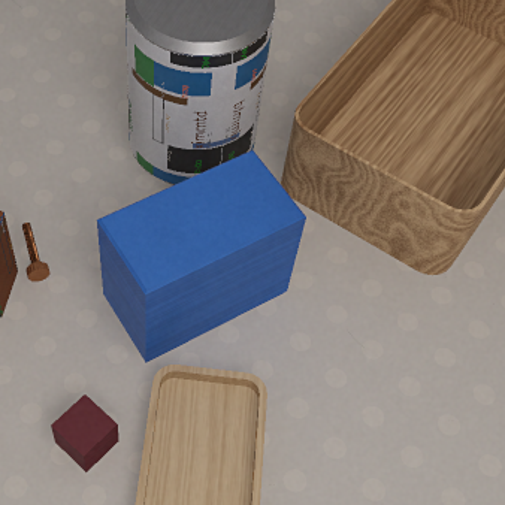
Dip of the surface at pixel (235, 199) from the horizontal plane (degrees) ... 0
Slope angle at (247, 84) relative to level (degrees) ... 90
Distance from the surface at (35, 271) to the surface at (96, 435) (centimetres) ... 10.3
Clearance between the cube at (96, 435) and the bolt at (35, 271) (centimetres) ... 8.0
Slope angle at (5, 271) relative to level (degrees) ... 90
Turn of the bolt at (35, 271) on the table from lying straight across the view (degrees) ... 71
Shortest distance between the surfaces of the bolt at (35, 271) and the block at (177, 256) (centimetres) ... 3.0
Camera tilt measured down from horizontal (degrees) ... 56
